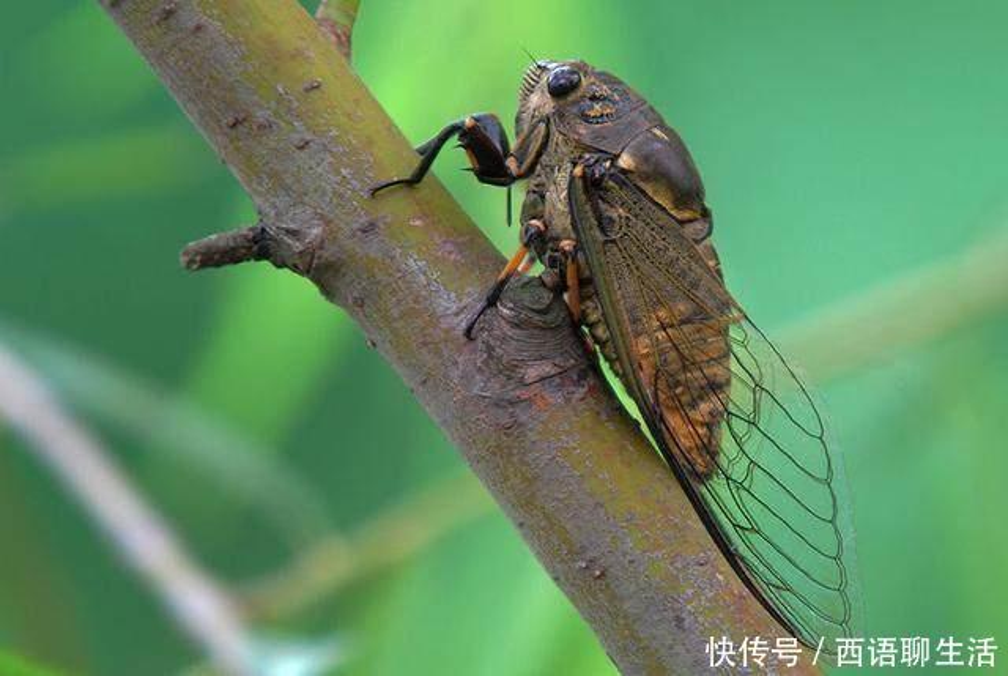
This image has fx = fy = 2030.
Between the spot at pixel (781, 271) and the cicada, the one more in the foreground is the cicada.
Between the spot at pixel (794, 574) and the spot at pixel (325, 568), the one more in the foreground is the spot at pixel (794, 574).
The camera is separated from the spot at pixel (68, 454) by 0.235 m.
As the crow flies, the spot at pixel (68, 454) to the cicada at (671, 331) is 0.079 m.
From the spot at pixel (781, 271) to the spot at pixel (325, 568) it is 0.070 m.
